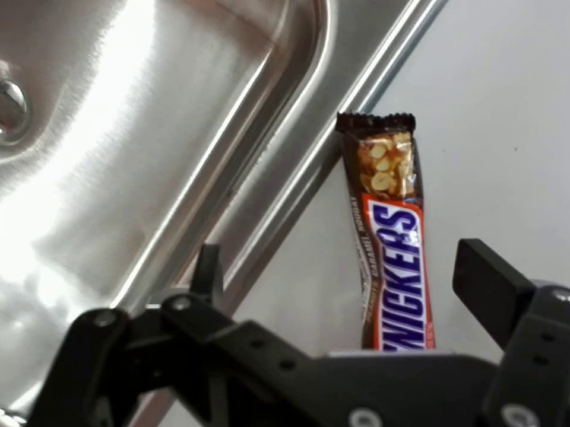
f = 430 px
Prompt: Please compare point (560, 254) and point (92, 35) and say which is nearer to the camera.
Response: Point (560, 254).

Prompt: Please compare point (12, 203) and the pale countertop at (525, 89) and say which is nearer to the camera.
Response: The pale countertop at (525, 89).

Prompt: Please compare point (336, 24) and point (200, 107) and say which is nearer to the camera.
Response: Point (336, 24).

Prompt: Please compare point (10, 117) and point (293, 69) and say which is nearer to the camera.
Response: Point (293, 69).

